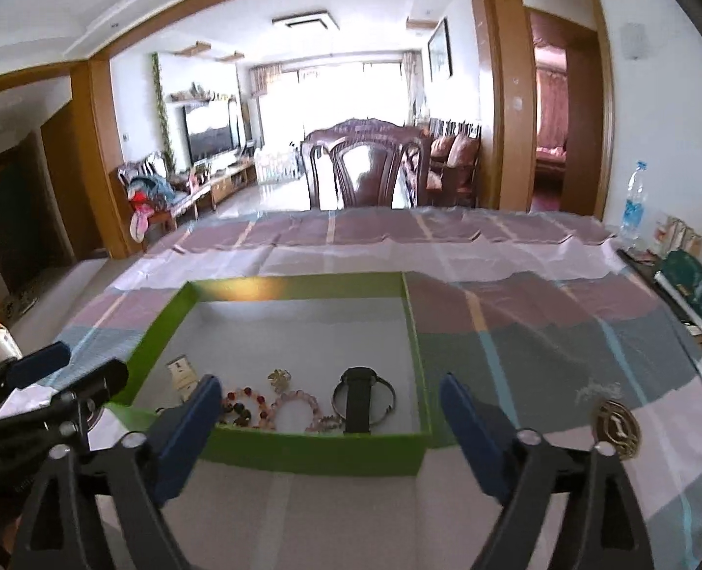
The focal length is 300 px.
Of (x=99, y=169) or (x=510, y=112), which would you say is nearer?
(x=510, y=112)

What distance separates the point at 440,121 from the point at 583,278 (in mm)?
3831

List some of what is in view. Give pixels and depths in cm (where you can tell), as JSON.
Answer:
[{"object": "plaid tablecloth", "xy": [534, 328], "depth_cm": 33.8}, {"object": "round brass-coloured emblem", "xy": [617, 429]}]

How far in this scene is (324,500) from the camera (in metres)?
0.194

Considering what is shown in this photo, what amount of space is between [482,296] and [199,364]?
388mm

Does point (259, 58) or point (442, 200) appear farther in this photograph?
point (259, 58)

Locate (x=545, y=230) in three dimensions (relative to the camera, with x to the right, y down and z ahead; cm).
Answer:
(47.1, -13.5, 61.3)

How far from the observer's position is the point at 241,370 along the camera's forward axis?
0.316 m

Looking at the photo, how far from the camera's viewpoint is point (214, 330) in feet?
1.228

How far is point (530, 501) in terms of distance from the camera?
47mm

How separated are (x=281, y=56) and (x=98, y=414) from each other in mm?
6064

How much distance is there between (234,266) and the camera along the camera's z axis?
54.0cm

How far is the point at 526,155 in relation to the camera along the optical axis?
5.901ft

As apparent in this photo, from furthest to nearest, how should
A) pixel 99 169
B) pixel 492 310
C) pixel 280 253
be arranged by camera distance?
1. pixel 99 169
2. pixel 280 253
3. pixel 492 310

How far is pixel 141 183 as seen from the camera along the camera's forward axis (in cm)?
240.0

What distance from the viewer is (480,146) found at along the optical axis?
215.6cm

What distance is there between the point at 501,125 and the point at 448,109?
181.8 cm

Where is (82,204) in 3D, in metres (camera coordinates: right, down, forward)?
(-3.111, -0.987, 2.389)
